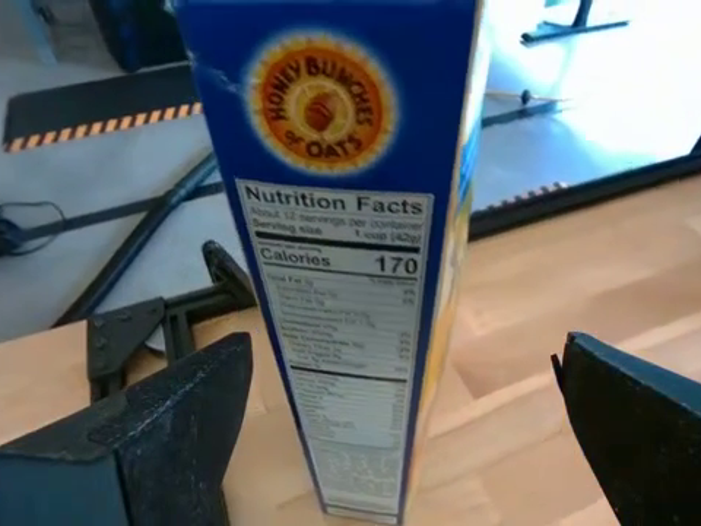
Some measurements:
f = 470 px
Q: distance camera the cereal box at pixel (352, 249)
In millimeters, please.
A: 114
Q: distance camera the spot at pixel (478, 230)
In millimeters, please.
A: 458
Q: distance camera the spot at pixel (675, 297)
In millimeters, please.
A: 414
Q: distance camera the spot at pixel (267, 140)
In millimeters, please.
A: 95
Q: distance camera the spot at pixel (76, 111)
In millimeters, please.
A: 2201
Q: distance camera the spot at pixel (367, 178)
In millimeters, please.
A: 98
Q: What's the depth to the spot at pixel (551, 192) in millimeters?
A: 484
